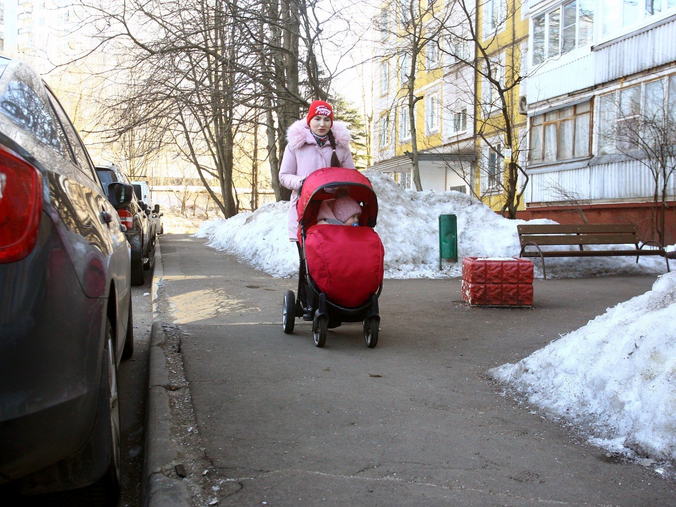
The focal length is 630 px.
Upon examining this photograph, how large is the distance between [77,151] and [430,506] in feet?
8.42

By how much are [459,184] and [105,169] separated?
23453 millimetres

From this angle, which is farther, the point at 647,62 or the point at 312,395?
the point at 647,62

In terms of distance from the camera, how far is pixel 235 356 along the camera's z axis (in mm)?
4966

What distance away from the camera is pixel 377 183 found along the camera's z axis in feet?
45.0

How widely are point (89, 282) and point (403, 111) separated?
31.7 meters

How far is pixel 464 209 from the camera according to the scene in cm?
1358

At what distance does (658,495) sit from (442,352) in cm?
278

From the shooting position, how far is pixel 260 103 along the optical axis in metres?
14.6

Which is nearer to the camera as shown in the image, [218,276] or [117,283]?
[117,283]

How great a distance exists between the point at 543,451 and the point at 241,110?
45.8 feet

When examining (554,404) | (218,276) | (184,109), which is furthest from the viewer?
(184,109)

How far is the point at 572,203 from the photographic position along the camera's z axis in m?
19.1

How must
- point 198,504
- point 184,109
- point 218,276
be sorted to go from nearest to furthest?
point 198,504 < point 218,276 < point 184,109

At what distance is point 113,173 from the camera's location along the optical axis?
355 inches

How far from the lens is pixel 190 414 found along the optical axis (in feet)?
11.5

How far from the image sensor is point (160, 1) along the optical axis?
1321 cm

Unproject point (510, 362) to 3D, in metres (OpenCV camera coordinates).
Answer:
(1.37, 0.87, 5.08)

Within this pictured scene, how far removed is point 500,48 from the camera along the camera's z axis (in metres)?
24.9

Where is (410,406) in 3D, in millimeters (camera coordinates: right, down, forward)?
(438, 927, 3841)

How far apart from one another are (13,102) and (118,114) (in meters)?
12.6

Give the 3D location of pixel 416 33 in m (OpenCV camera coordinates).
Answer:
(2.14, -6.01, 17.34)

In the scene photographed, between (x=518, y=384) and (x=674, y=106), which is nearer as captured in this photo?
(x=518, y=384)
